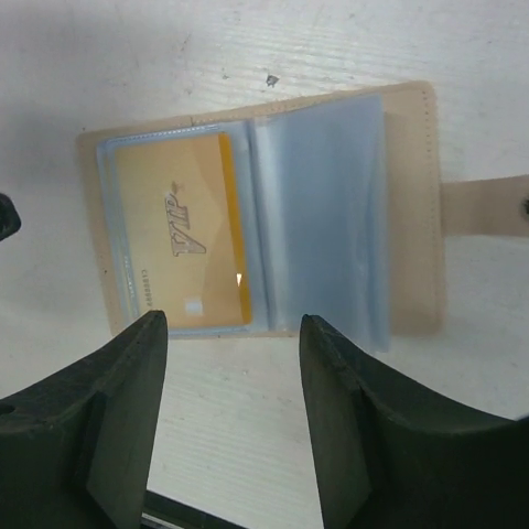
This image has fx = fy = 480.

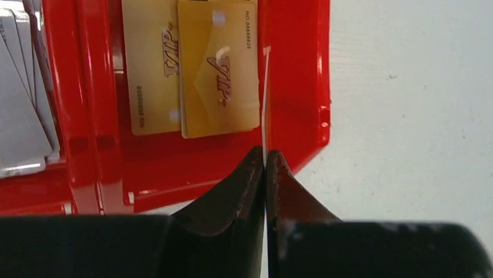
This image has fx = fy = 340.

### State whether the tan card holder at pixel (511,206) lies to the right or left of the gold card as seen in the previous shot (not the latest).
Right.

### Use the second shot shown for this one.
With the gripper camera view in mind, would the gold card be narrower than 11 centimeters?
Yes.

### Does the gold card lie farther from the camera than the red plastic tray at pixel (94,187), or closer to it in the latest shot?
Farther.

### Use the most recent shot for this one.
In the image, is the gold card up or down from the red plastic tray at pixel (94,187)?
Up.

